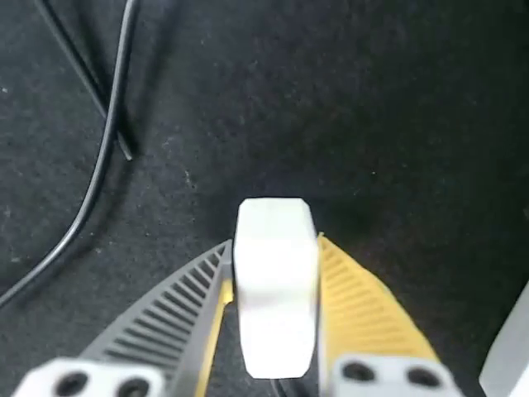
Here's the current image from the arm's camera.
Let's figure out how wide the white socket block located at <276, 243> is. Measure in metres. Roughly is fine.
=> roughly 0.02 metres
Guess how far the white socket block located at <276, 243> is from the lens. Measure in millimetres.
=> 102 millimetres, roughly.
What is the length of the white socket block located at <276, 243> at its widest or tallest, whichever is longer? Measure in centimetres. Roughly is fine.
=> Looks like 6 centimetres.
